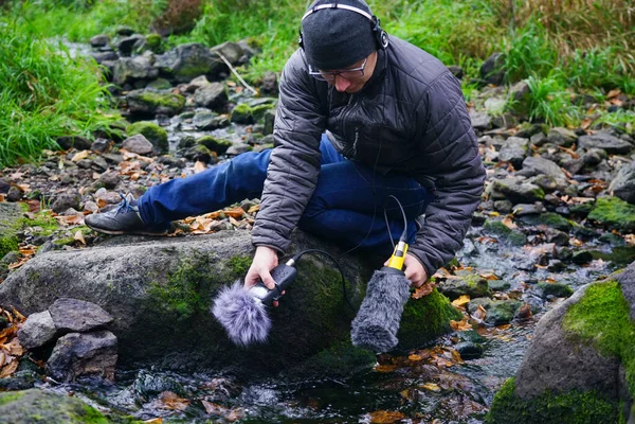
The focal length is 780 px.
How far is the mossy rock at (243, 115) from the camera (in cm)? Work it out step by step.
Opposite edges: (229, 115), (253, 115)
Actual span: about 26.7 cm
Span in the image = 253 - 229 = 24 px
Depth = focal length * actual span / span in the image = 780 * 26.7 / 24 = 867.8 cm
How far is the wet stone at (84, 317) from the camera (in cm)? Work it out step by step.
Opposite edges: (50, 315), (110, 315)
Actual span: about 28.6 cm
Span in the image = 110 - 50 = 60 px
Depth = focal length * actual span / span in the image = 780 * 28.6 / 60 = 371.8 cm
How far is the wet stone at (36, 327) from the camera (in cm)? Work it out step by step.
Opposite edges: (17, 337), (54, 322)
Actual span: about 18.6 cm
Span in the image = sqrt((54 - 17)^2 + (337 - 322)^2) = 40 px
Depth = focal length * actual span / span in the image = 780 * 18.6 / 40 = 362.7 cm
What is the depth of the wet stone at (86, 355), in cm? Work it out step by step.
Opposite edges: (48, 357), (117, 357)
Actual span: about 31.8 cm
Span in the image = 117 - 48 = 69 px
Depth = focal length * actual span / span in the image = 780 * 31.8 / 69 = 359.5 cm
